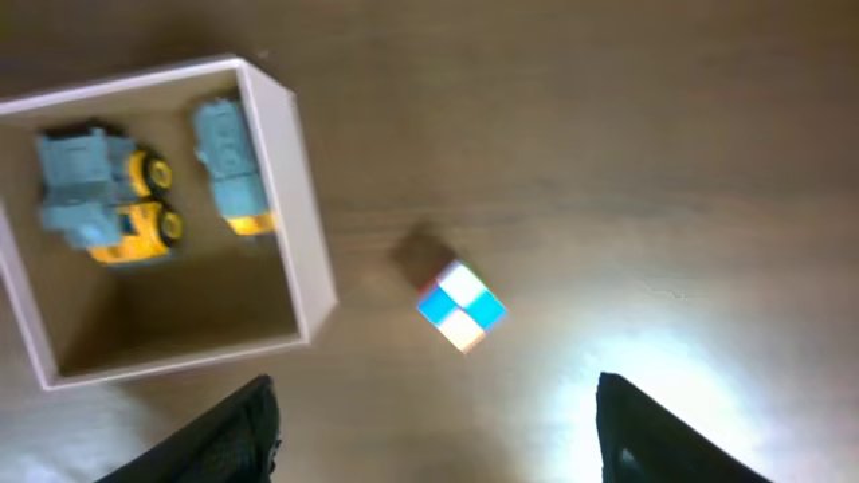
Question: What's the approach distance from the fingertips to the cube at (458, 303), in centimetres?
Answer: About 21.5 centimetres.

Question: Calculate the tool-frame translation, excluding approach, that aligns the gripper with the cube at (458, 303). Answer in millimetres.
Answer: The sideways and vertical offset from the gripper's axis to the cube at (458, 303) is 24 millimetres to the right and 114 millimetres down.

